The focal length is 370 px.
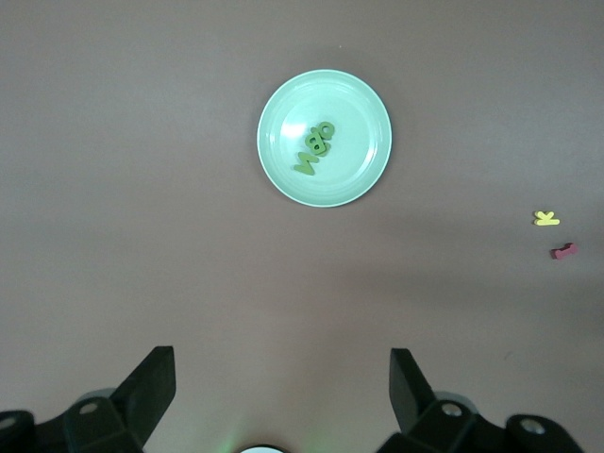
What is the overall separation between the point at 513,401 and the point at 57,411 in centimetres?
83.0

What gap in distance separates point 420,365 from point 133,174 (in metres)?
0.578

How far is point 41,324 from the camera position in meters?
0.653

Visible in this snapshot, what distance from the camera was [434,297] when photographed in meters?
0.602

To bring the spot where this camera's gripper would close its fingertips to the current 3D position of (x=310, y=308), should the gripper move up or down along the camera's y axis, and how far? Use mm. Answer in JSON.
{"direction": "down", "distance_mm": 69}

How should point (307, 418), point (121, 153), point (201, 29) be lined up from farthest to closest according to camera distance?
point (307, 418), point (121, 153), point (201, 29)

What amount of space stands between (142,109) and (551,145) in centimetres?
63.3

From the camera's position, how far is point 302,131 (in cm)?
56.2

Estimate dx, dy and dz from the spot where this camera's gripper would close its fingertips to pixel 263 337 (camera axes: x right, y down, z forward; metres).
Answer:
(-0.061, 0.123, 0.468)

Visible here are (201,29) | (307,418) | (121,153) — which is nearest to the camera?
(201,29)

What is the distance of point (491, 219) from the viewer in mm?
575

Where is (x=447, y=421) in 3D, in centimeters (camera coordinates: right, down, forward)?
(3.9, 5.2, 10.0)

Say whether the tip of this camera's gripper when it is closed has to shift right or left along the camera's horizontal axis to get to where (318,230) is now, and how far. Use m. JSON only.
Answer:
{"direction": "right", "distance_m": 0.032}

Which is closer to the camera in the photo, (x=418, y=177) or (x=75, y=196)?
(x=418, y=177)

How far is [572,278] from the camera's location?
0.584 m

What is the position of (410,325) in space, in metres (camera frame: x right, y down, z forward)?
(0.176, 0.159, 0.613)

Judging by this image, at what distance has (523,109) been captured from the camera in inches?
21.35

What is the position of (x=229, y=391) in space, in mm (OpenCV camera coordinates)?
(-135, 289, 655)

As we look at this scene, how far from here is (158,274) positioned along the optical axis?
2.043 ft

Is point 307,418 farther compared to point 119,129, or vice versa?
point 307,418

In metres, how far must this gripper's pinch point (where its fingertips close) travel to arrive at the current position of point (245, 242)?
0.450

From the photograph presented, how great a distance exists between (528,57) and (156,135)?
574mm

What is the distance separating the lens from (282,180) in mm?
569

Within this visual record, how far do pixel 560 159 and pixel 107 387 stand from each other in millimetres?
860

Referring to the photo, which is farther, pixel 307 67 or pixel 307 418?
pixel 307 418

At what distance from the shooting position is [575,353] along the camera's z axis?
606 millimetres

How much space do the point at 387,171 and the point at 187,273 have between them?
370 millimetres
